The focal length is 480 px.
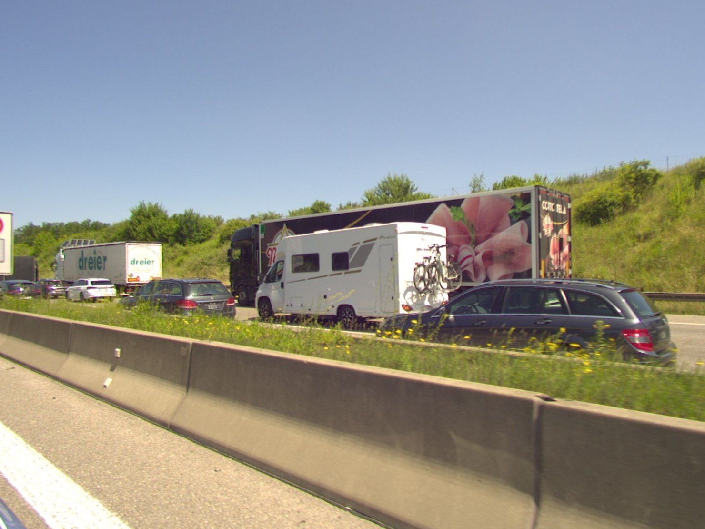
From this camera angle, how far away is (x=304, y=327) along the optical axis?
14.0 m

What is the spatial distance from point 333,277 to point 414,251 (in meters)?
2.67

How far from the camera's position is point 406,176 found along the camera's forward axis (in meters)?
34.6

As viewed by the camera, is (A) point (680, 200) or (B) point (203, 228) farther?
(B) point (203, 228)

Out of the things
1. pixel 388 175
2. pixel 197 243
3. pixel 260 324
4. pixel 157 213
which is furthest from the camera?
pixel 157 213

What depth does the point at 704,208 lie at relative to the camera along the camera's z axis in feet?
78.8

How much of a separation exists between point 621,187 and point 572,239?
15613 millimetres

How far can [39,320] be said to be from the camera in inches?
318

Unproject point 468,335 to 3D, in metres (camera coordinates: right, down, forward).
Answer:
(1.70, 1.01, 6.92)

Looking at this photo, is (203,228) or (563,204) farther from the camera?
(203,228)

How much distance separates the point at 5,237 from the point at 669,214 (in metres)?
29.9

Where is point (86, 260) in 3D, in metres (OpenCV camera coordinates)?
(-21.39, -0.27, 38.95)

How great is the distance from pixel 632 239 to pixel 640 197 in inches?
183

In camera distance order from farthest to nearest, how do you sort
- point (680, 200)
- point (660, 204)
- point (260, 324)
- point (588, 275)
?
point (660, 204) → point (680, 200) → point (260, 324) → point (588, 275)

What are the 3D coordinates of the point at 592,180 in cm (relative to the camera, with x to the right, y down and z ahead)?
(1710, -580, 3326)

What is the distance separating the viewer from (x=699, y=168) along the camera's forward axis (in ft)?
85.6

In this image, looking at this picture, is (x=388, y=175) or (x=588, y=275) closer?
(x=588, y=275)

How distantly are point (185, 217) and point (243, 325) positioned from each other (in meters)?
50.2

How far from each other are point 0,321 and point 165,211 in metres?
65.2

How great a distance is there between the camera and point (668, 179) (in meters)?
28.1

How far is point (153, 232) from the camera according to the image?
64.2 meters

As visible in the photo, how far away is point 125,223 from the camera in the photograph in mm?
77643

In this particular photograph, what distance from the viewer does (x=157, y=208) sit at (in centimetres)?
7046
